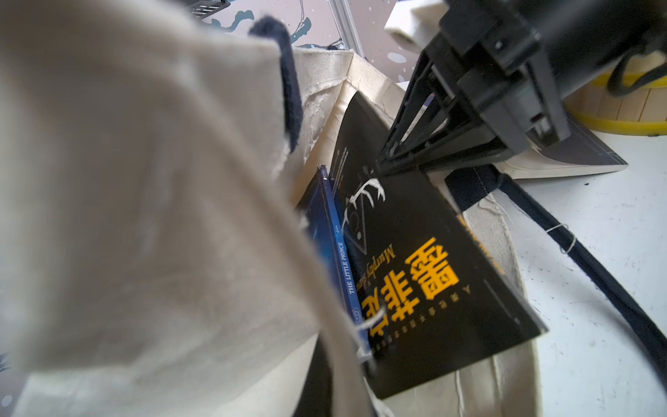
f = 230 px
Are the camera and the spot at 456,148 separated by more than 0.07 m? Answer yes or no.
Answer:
yes
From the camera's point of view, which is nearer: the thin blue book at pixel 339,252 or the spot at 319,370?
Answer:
spot at 319,370
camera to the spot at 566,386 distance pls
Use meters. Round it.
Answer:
0.17
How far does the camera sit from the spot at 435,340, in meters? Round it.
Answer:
0.13
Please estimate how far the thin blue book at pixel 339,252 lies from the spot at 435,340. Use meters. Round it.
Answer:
0.10
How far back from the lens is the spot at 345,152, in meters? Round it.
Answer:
0.24
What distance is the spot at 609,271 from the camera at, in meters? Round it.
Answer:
0.20
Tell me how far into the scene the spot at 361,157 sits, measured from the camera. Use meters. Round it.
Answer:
0.22
